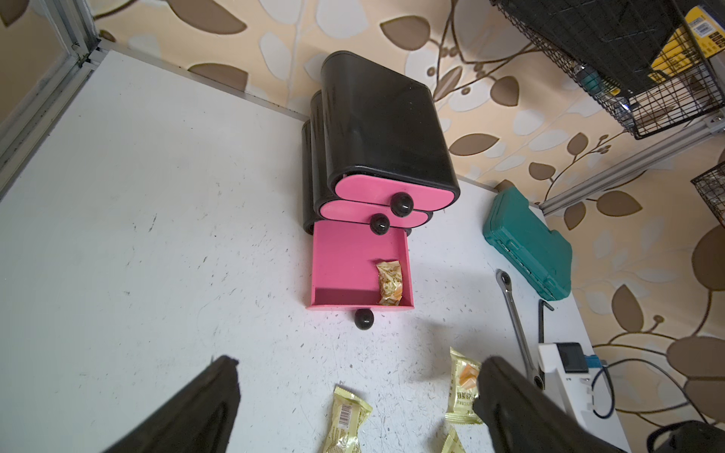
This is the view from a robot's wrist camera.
1. Sorting by position in the frame with the lowest in the image listed first, which of the pale yellow cookie packet at pixel (x=464, y=367) or the round black knob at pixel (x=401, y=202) comes first?
1: the pale yellow cookie packet 2: the round black knob
1: the pale yellow cookie packet
2. Is the round black knob inside a full-height crop that spans from the image's right edge to the gripper?
1: no 2: yes
2: yes
3. Which of the gripper's sides, left or right, faces the round black knob from the wrist camera's view?
1: left 2: right
2: right
